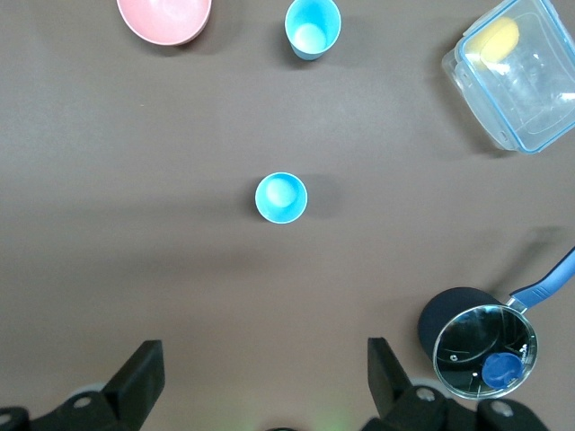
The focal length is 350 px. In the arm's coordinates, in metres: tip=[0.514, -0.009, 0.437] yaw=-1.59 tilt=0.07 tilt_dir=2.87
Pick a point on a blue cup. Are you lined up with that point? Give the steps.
Blue cup: at (280, 193)
Where the gripper would land: (285, 205)
Offset right in the picture ~ -0.007 m
Offset up in the picture ~ 0.020 m
Picture right, in the arm's axes = (cos(yaw), sin(yaw)) = (cos(-1.59), sin(-1.59)) = (-0.019, -1.000)
Picture up, in the arm's axes = (-sin(yaw), cos(yaw)) = (1.000, -0.019)
Move = offset right * picture right + offset up * picture up = -0.007 * (-0.019, -1.000) + 0.020 * (1.000, -0.019) = (0.020, 0.007) m
Target = tip + move = (0.514, -0.009) + (0.020, 0.007) = (0.534, -0.002) m
Distance to move = sqrt(0.020**2 + 0.007**2) = 0.021 m
Lined up (within 0.02 m)? 0.021 >= 0.02, so no
